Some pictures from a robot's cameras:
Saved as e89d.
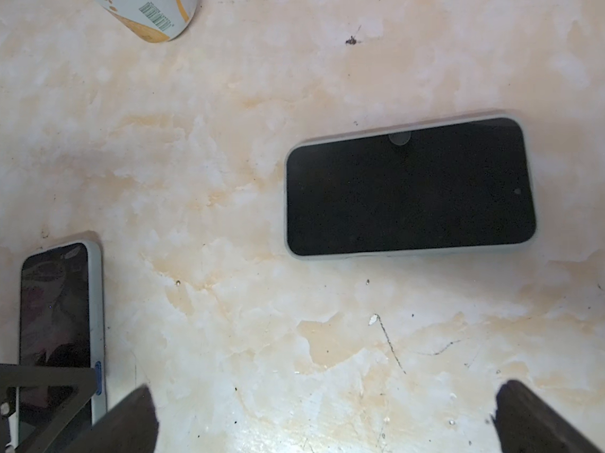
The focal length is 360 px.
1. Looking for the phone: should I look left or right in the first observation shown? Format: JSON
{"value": "right"}
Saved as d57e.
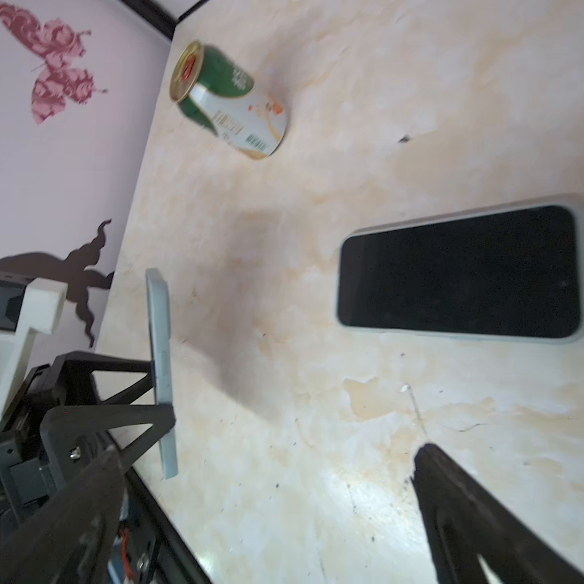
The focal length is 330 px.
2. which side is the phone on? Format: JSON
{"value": "right"}
